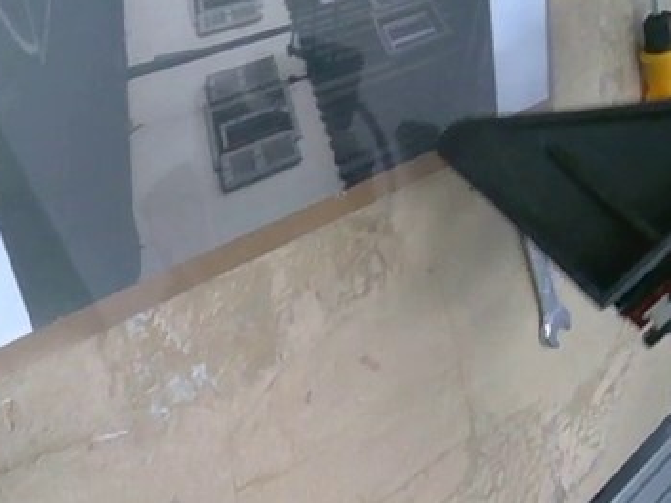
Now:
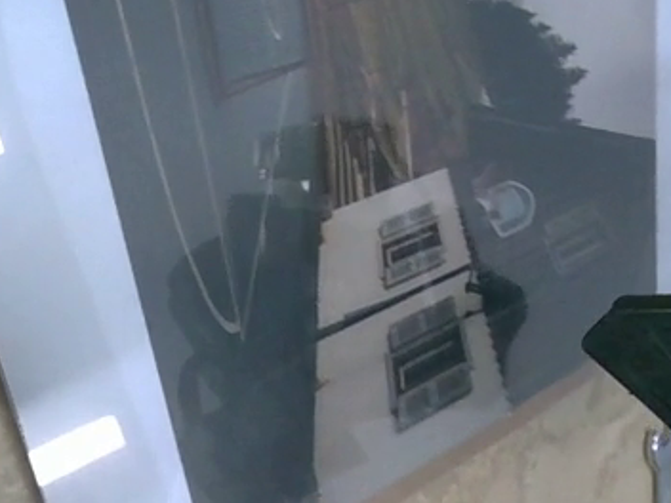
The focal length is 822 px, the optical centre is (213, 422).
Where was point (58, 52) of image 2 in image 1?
out of view
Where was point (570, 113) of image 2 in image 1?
out of view
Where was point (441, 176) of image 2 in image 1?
out of view
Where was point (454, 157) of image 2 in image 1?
out of view
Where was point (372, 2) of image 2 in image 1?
out of view
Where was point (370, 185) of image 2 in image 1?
out of view
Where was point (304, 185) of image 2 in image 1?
out of view
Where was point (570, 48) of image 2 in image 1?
out of view
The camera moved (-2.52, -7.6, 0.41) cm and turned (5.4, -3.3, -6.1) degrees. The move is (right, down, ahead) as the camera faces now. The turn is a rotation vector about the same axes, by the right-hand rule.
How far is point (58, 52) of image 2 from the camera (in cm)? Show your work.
In image 1: out of view, so can't triangulate
Depth by eye: about 17.0 cm
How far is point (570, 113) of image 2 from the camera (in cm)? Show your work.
In image 1: out of view, so can't triangulate
Depth by eye: about 27.0 cm
